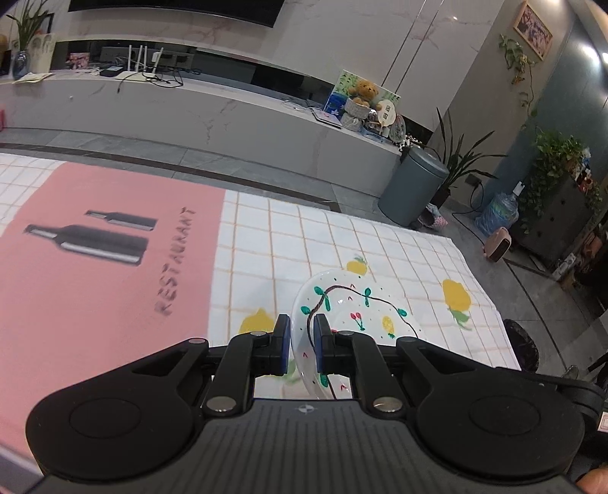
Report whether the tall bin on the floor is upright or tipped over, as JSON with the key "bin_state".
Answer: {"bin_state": "upright"}
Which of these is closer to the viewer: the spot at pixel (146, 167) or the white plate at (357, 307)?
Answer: The white plate at (357, 307)
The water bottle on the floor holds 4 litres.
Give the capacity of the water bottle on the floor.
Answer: 4 litres
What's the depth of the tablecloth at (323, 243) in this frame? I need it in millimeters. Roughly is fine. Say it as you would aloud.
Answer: Four hundred seven millimetres
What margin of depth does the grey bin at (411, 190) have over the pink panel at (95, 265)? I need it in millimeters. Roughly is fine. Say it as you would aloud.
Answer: One thousand one hundred thirty millimetres
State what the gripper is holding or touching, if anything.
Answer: It seems to be at the plate
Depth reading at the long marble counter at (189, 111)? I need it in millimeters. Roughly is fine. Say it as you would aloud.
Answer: One thousand one hundred twenty-five millimetres
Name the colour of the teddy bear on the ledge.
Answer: Brown
